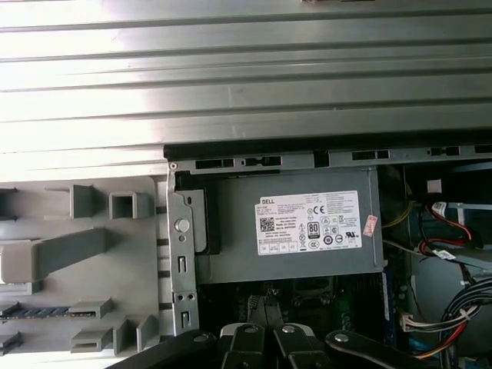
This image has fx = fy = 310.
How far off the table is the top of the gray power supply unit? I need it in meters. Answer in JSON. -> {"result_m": 0.155}
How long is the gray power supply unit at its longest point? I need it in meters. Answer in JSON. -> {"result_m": 0.118}
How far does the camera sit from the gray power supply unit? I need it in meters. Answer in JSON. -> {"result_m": 0.225}
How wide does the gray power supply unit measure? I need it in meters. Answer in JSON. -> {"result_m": 0.078}
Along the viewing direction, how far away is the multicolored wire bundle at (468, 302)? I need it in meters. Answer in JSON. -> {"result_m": 0.317}
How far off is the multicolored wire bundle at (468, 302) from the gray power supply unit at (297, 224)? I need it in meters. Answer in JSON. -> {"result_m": 0.236}
